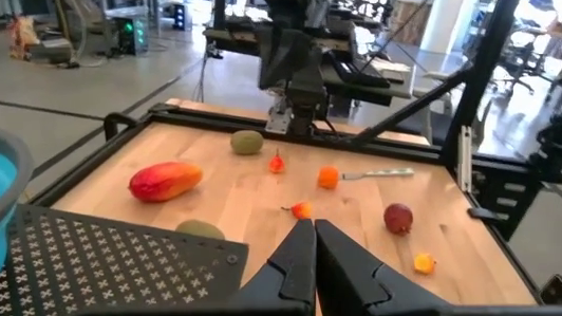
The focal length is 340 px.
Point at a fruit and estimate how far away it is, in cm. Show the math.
Pixel: (167, 179)
Edges: (131, 192), (200, 169)
Apparent span = sqrt((200 - 131)^2 + (192 - 169)^2) = 73 px
Actual span ≈ 11.7 cm
Distance from the camera = focal length * actual span / apparent span = 340 * 11.7 / 73 = 54.5 cm
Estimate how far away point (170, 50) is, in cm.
521.7
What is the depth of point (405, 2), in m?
5.229
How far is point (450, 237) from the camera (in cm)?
58.0
